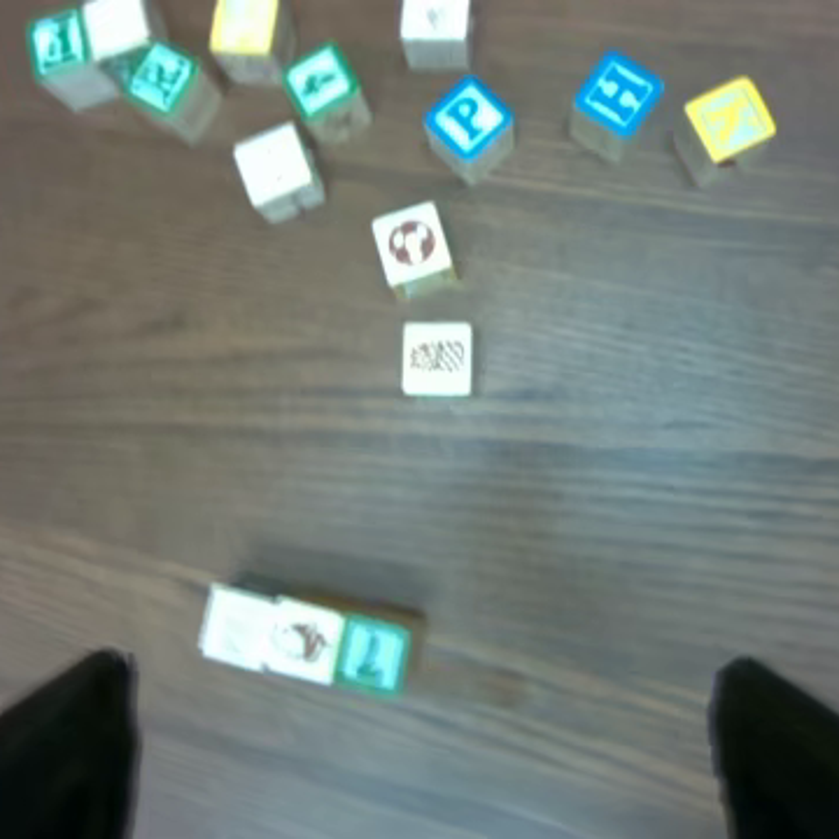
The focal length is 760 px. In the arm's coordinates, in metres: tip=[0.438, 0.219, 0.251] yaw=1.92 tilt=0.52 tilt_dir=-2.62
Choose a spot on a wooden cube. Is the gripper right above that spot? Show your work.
Wooden cube: at (725, 129)
Spot straight below the gripper: (499, 536)
Offset right in the image ≈ 0.098 m
Offset up in the image ≈ 0.176 m
Image right, in the arm's axes = (cos(yaw), sin(yaw)) = (cos(1.92), sin(1.92)) = (-0.342, 0.940)
Image up, in the arm's axes = (-sin(yaw), cos(yaw)) = (-0.940, -0.342)
Move = offset right * image right + offset up * image up = 0.098 * (-0.342, 0.940) + 0.176 * (-0.940, -0.342) = (-0.199, 0.032) m
Target = tip + move = (0.438, 0.219) + (-0.199, 0.032) = (0.239, 0.251) m
Distance to move = sqrt((-0.199)^2 + 0.032^2) = 0.202 m
Lined up (within 0.02 m)? 0.202 >= 0.02, so no
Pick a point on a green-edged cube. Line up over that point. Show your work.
Green-edged cube: at (322, 85)
Spot straight below the gripper: (499, 536)
Offset right in the image ≈ -0.079 m
Offset up in the image ≈ 0.207 m
Image right, in the arm's axes = (cos(yaw), sin(yaw)) = (cos(1.92), sin(1.92)) = (-0.342, 0.940)
Image up, in the arm's axes = (-sin(yaw), cos(yaw)) = (-0.940, -0.342)
Move = offset right * image right + offset up * image up = -0.079 * (-0.342, 0.940) + 0.207 * (-0.940, -0.342) = (-0.168, -0.145) m
Target = tip + move = (0.438, 0.219) + (-0.168, -0.145) = (0.270, 0.074) m
Distance to move = sqrt((-0.168)^2 + (-0.145)^2) = 0.222 m
Lined up before moving (within 0.02 m)? 0.222 >= 0.02, so no
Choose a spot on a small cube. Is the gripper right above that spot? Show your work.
Small cube: at (618, 96)
Spot straight below the gripper: (499, 536)
Offset right in the image ≈ 0.053 m
Offset up in the image ≈ 0.193 m
Image right, in the arm's axes = (cos(yaw), sin(yaw)) = (cos(1.92), sin(1.92)) = (-0.342, 0.940)
Image up, in the arm's axes = (-sin(yaw), cos(yaw)) = (-0.940, -0.342)
Move = offset right * image right + offset up * image up = 0.053 * (-0.342, 0.940) + 0.193 * (-0.940, -0.342) = (-0.200, -0.016) m
Target = tip + move = (0.438, 0.219) + (-0.200, -0.016) = (0.238, 0.203) m
Distance to move = sqrt((-0.200)^2 + (-0.016)^2) = 0.201 m
Lined up (within 0.02 m)? 0.201 >= 0.02, so no
